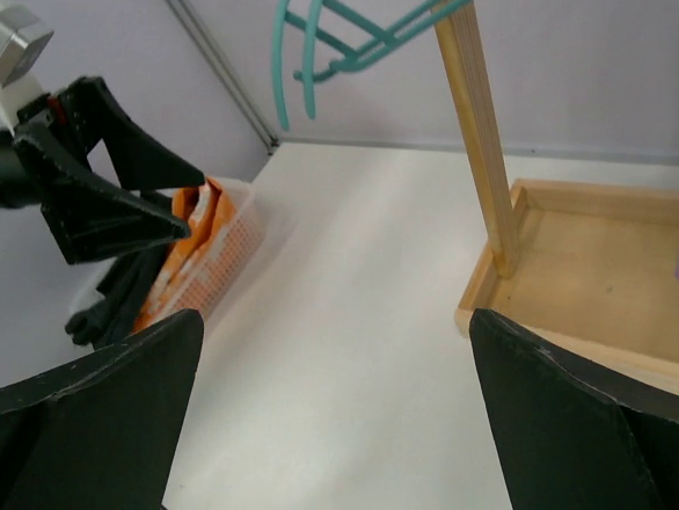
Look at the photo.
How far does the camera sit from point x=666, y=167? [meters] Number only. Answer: 0.611
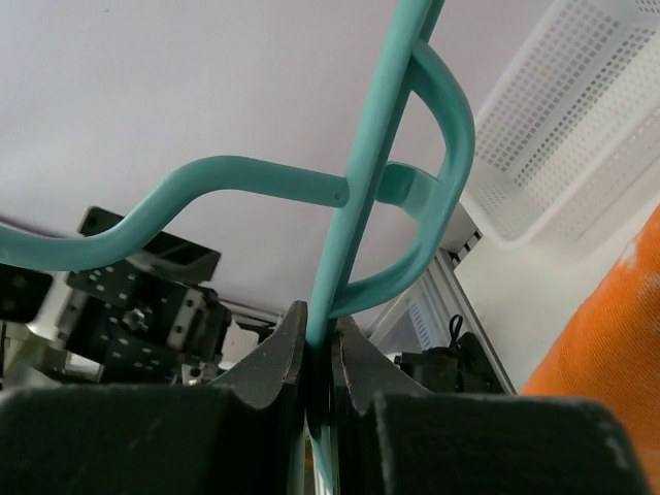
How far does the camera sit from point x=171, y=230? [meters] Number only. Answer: 0.724
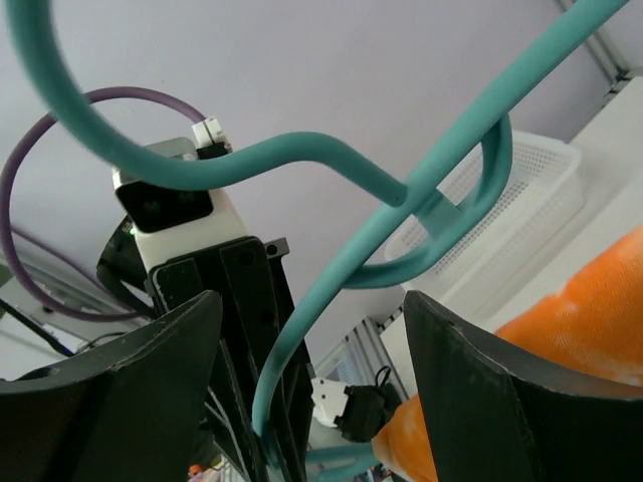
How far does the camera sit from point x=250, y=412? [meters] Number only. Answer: 0.177
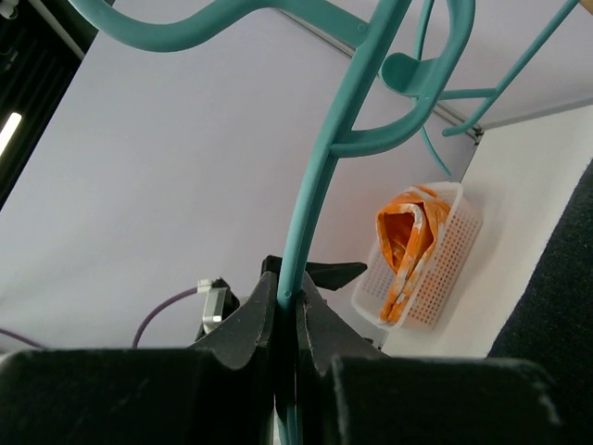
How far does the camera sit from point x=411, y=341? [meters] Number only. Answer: 0.824
